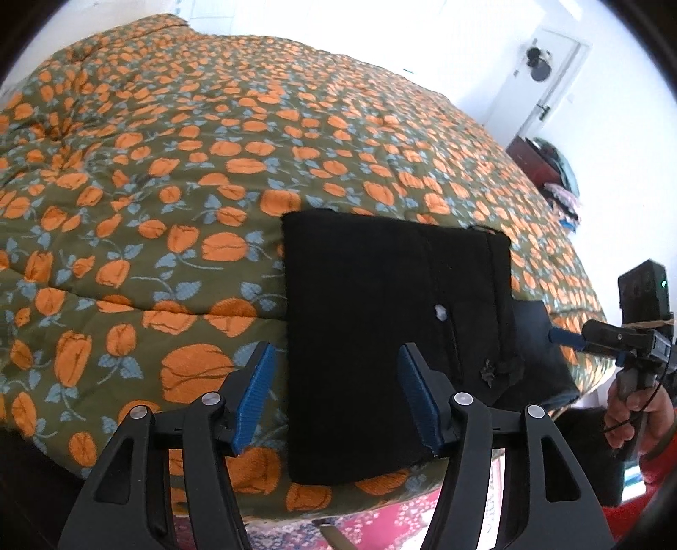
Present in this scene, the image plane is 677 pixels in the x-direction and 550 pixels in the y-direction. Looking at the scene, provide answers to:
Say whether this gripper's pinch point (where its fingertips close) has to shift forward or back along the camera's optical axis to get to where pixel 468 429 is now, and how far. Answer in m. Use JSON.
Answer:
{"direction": "back", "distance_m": 0.074}

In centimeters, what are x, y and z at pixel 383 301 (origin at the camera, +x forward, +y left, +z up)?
(18.6, -3.5, -1.5)

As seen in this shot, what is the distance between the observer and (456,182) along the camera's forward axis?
0.48 meters

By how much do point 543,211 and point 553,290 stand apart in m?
0.41

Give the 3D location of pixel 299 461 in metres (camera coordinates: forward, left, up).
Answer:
(0.137, 0.023, -0.116)

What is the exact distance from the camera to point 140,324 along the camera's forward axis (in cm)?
16.2

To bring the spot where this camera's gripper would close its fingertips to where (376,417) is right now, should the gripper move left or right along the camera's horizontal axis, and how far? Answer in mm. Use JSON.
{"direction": "right", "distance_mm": 26}

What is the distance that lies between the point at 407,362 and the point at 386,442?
8.7cm

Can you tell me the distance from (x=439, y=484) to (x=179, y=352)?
0.24m

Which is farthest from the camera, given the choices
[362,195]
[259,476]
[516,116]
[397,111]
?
[516,116]

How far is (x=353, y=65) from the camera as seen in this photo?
98.1cm

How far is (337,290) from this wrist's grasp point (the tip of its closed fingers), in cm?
6.5

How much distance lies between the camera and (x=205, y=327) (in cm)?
18.1

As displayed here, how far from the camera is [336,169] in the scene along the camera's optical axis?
37.0cm

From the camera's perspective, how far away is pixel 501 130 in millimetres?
2151

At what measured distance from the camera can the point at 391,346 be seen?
6.65 inches

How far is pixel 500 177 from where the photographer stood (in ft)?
2.11

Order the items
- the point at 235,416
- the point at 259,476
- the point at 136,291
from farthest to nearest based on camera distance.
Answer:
the point at 136,291
the point at 259,476
the point at 235,416

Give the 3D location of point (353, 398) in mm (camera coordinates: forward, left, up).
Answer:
(153, -12, -75)

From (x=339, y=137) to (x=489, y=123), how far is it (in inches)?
121.58

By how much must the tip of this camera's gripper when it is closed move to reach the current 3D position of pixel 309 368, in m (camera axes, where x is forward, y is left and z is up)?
(0.031, 0.016, -0.023)

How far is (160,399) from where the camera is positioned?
5.44 inches

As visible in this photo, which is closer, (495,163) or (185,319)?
(185,319)

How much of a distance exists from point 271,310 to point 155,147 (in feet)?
1.08

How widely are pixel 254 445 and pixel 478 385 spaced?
7.17 inches

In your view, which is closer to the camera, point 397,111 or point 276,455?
point 276,455
